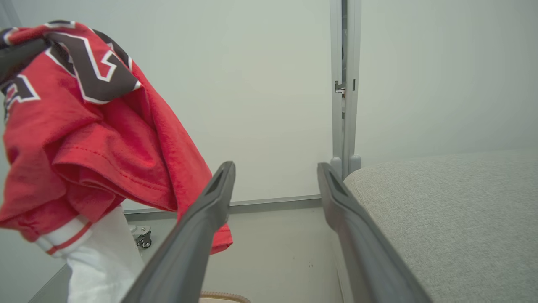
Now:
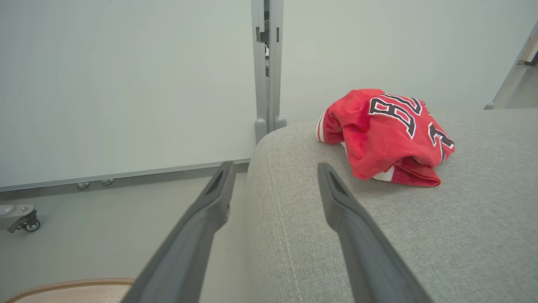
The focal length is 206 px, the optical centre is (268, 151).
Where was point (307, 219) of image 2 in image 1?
[413, 250]
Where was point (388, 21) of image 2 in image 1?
[464, 61]
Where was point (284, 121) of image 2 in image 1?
[359, 159]
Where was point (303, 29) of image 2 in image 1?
[377, 77]
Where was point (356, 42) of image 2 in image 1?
[431, 83]
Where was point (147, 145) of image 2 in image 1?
[238, 180]
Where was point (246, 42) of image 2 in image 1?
[324, 93]
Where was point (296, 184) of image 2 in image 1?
[395, 219]
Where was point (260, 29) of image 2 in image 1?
[339, 82]
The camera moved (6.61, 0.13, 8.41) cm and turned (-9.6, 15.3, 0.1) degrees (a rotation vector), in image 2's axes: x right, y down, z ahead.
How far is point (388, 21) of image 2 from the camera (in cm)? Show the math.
In image 1: (464, 61)
Lens distortion: too large to triangulate
Estimated depth ≈ 57.9 cm
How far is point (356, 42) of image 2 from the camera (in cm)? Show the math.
In image 1: (431, 83)
Lens distortion: small
With the camera's turn undone = (431, 83) rotated by (9.6, -15.3, -0.1) degrees = (363, 56)
Shift in y = 56 - 42 = 14 px
Pixels from centre = 56 - 151 = -95 px
Depth = (focal length · move down - pixels from centre · move ahead) / shift = (206 · 0.13 - (-95) · 8.41) / 14 = (26.78 - (-798.95)) / 14 = 825.73 / 14 = 59.0 cm
